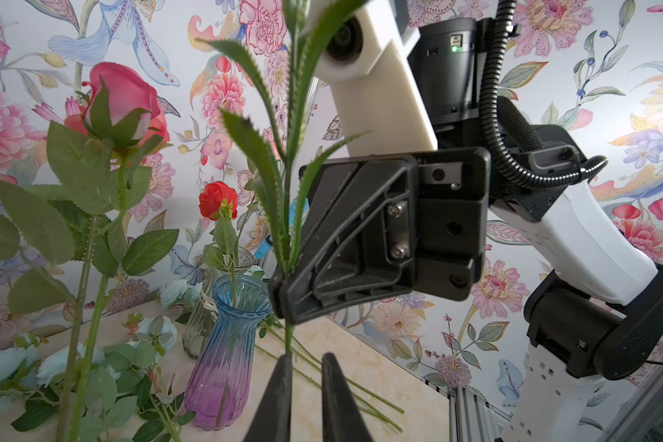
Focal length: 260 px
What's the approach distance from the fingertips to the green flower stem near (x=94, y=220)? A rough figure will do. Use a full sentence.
The approach depth from the fingertips to the green flower stem near (x=94, y=220) is about 104 millimetres.

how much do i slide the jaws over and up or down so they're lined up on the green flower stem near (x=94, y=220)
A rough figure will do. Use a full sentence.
To face the green flower stem near (x=94, y=220) head-on, the hand should translate 154 millimetres left and 6 millimetres up.

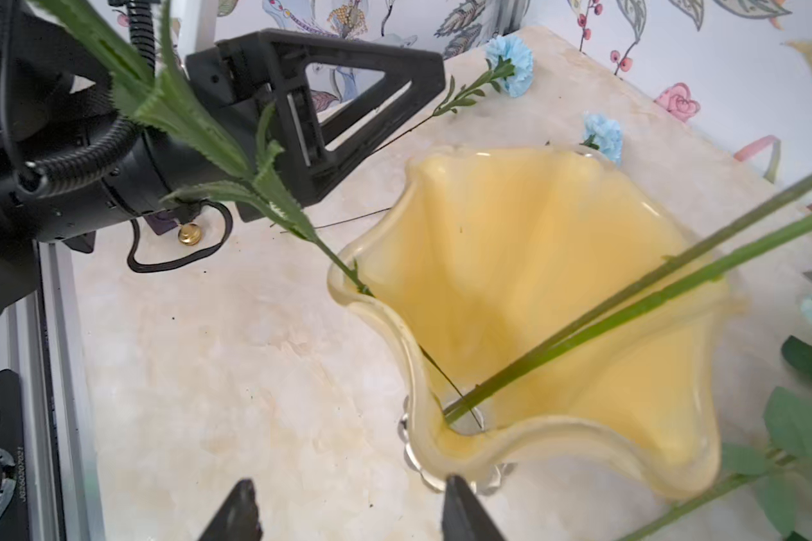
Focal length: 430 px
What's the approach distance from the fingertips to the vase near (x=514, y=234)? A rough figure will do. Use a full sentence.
The approach depth from the fingertips to the vase is about 140 millimetres.

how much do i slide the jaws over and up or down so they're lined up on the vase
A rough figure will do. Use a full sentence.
To face the vase head-on, the hand should translate 83 millimetres right and 2 millimetres up.

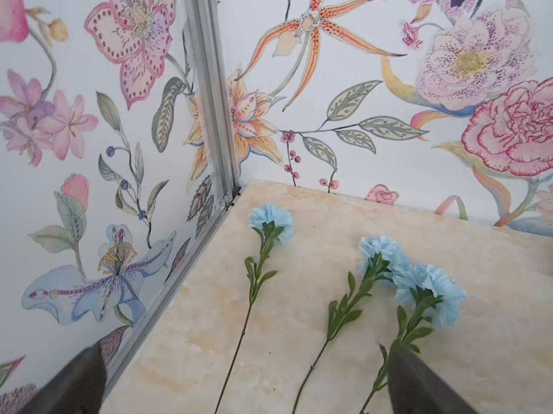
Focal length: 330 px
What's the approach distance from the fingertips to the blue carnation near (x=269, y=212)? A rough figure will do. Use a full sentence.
The approach depth from the fingertips to the blue carnation near (x=269, y=212) is about 346 millimetres.

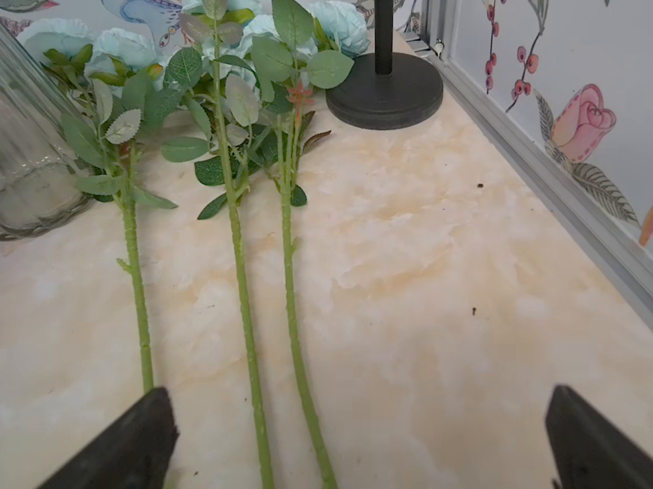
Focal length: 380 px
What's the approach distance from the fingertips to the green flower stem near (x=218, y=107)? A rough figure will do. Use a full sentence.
The approach depth from the fingertips to the green flower stem near (x=218, y=107) is about 245 millimetres.

